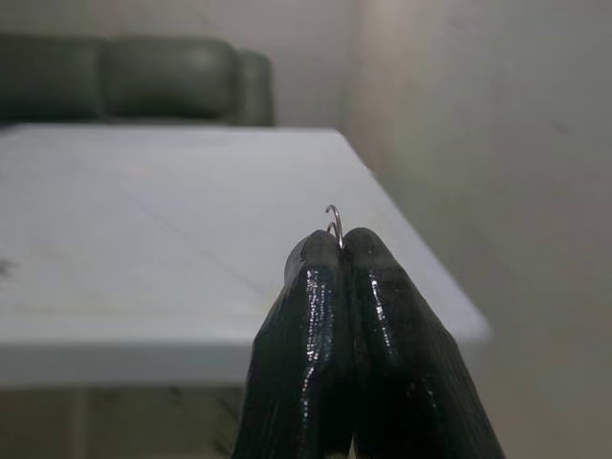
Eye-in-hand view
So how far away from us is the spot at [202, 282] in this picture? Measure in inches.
12.1 in.
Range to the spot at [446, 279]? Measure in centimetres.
32.4 cm.
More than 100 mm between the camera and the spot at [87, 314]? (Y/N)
Y.
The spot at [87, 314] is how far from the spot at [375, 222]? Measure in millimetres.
289 mm.
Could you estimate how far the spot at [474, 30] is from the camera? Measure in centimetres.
77.1 cm.
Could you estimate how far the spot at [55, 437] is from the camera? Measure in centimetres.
85.0 cm.
